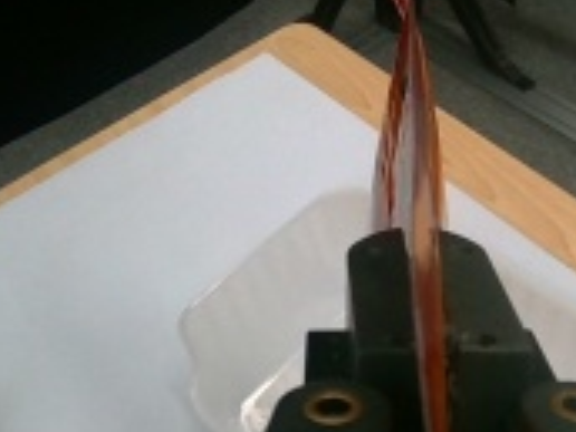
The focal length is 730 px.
I need the actual distance from the spot at 309,299 to the surface at 547,105, not the on-screen one.
120.3 cm
is the surface at 393,323 behind the spot at 309,299 depth-wise
Return a boolean.
false
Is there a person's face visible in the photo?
No, there isn't.
How far off is the surface at 547,105 from whoever took this picture?
147.8 cm
Depth to the surface at 61,272, please.
52.1 cm
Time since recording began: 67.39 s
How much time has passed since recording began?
67.39 seconds.
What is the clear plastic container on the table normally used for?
It is normally used for holding or storing small items, such as food.
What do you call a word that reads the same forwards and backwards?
It is called a palindrome.
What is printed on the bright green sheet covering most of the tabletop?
The sheet covering most of the tabletop is white, not green, and no printing is visible on it.
